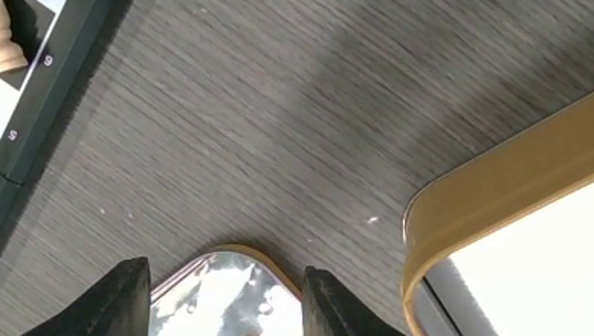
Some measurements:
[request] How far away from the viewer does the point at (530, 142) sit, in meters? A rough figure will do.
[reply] That's 0.21 m.
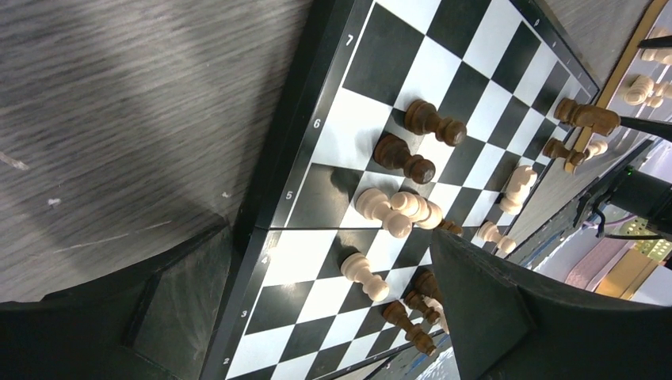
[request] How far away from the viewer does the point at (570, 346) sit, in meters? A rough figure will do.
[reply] That's 0.06 m.
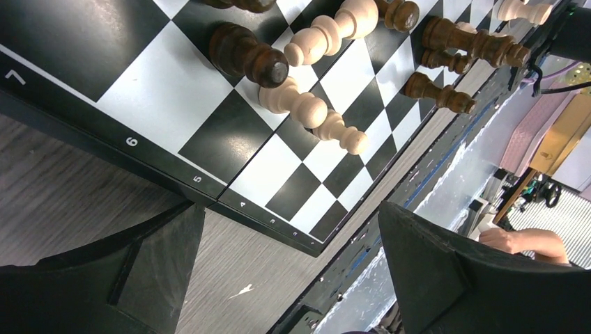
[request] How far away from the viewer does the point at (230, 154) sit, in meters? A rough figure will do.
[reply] That's 0.13 m.
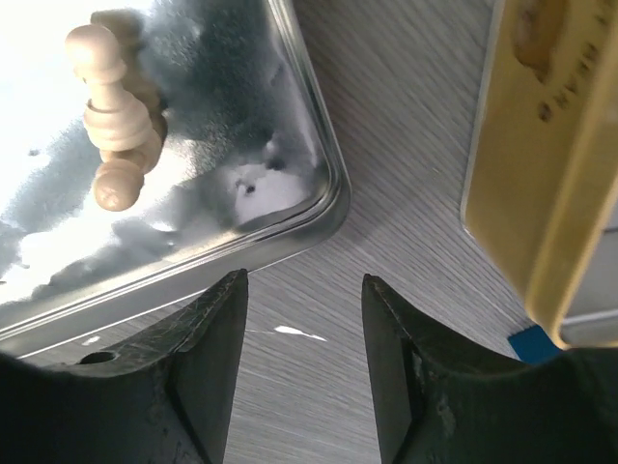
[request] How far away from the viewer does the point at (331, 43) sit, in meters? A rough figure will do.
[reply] That's 0.12 m.
